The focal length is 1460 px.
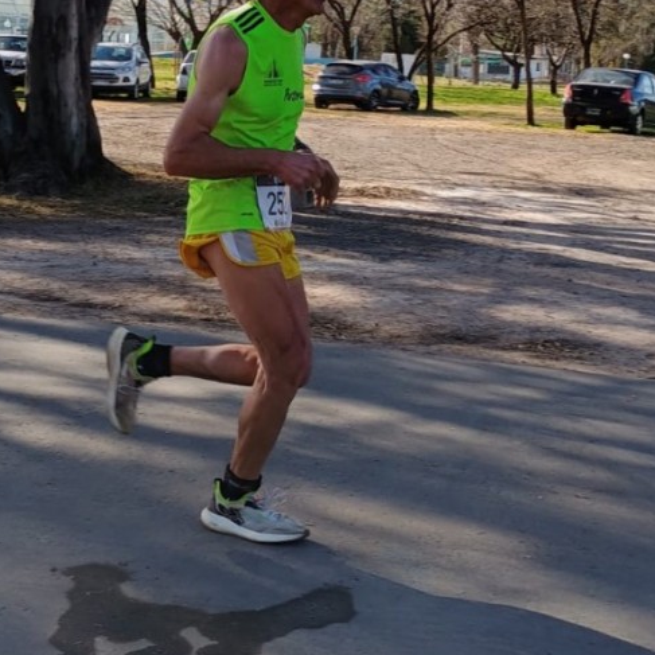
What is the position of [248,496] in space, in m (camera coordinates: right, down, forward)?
(-0.26, 0.54, 4.69)

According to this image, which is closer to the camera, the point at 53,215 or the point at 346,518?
the point at 346,518

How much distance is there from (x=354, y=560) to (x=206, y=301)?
462 centimetres

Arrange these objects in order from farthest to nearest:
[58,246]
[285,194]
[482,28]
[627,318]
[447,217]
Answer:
[482,28] → [447,217] → [58,246] → [627,318] → [285,194]

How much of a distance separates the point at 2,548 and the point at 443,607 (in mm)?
1359

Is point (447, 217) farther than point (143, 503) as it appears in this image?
Yes

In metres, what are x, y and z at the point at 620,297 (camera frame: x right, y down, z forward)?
(2.01, -0.20, 10.02)

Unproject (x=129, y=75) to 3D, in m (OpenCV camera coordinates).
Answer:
(-5.37, -6.83, 39.31)

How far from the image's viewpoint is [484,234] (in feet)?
44.3

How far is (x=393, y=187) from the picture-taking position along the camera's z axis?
17837 millimetres

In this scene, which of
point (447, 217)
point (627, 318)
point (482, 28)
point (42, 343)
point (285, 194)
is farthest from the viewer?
point (482, 28)

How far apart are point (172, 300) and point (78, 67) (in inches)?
250

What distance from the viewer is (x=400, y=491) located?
5244 millimetres

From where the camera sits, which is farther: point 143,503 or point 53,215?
point 53,215

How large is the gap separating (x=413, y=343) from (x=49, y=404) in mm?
2560

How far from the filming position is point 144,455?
552 centimetres

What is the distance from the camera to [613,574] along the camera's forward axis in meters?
4.56

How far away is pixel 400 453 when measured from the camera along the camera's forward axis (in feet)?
18.8

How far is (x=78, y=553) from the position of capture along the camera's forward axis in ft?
14.6

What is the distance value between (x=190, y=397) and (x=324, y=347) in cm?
143

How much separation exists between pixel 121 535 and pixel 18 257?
637 cm

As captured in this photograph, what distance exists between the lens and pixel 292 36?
4.44 metres

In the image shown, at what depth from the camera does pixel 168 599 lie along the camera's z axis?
414cm
